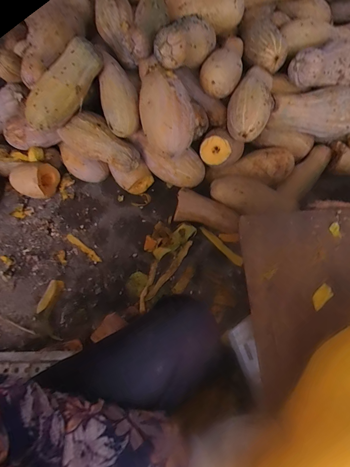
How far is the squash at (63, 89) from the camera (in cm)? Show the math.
Edge pixels: (96, 50), (31, 127)
Real size ≈ 29.0 cm
Apparent size = √((96 - 31)² + (127 - 50)²) = 101 px
Focal length ≈ 280 px
Distance from the camera = focal length · real size / apparent size = 280 · 29.0 / 101 = 80.4 cm
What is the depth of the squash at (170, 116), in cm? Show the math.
Edge pixels: (156, 67), (178, 156)
Real size ≈ 26.0 cm
Apparent size = √((178 - 156)² + (156 - 67)²) = 92 px
Distance from the camera = focal length · real size / apparent size = 280 · 26.0 / 92 = 79.1 cm
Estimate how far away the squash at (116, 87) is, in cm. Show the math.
Edge pixels: (110, 55), (117, 136)
Real size ≈ 24.2 cm
Apparent size = √((117 - 110)² + (136 - 55)²) = 81 px
Distance from the camera = focal length · real size / apparent size = 280 · 24.2 / 81 = 83.7 cm
